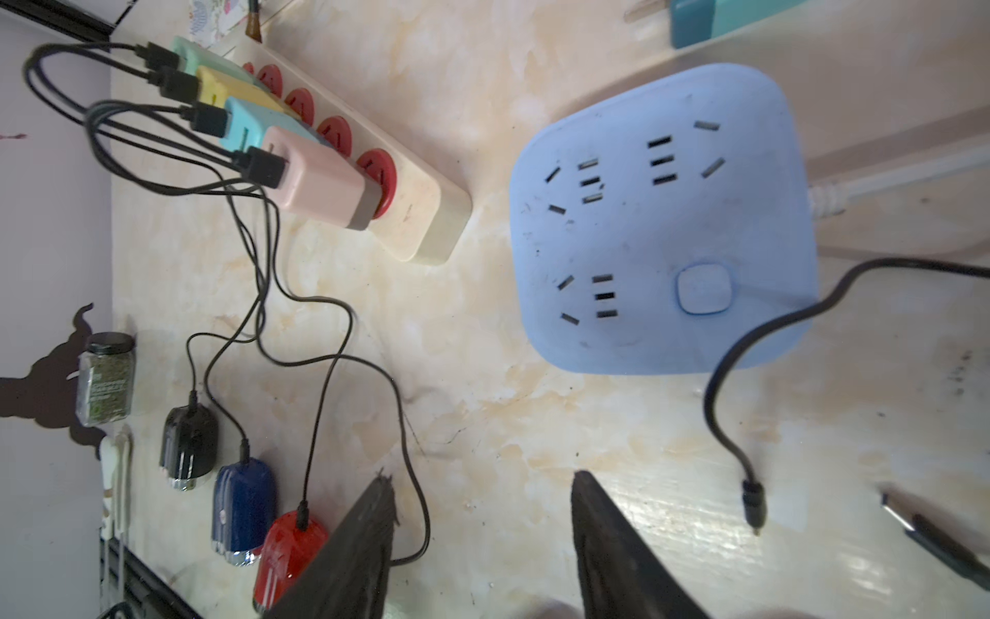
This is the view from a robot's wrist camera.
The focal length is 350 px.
Hey, is the hand aimed at the beige power strip to within about 2.1 cm? Yes or no? Answer: No.
Does the blue socket block located at (252, 119) appear on the right-hand side relative to the gripper? Yes or no? Answer: No.
How far away does the blue socket block located at (252, 119) sit from the point where this was shot? Answer: 16.8 cm.
